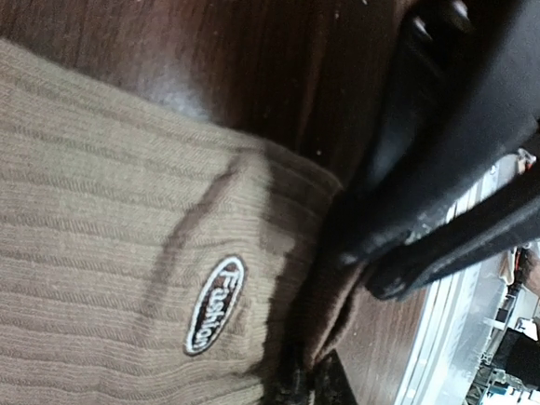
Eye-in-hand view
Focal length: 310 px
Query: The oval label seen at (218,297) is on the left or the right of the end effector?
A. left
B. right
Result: A. left
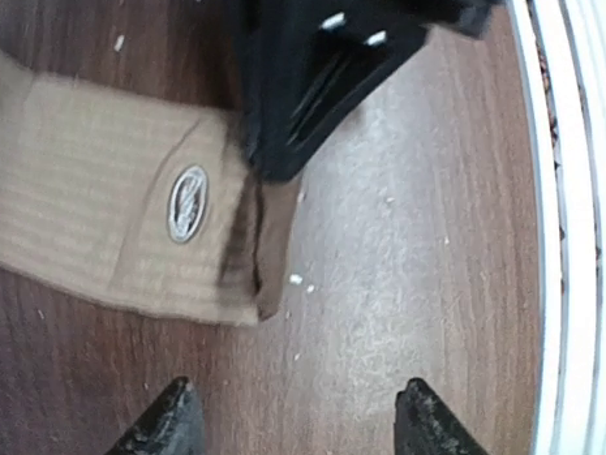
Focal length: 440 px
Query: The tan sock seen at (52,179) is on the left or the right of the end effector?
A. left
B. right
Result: A. left
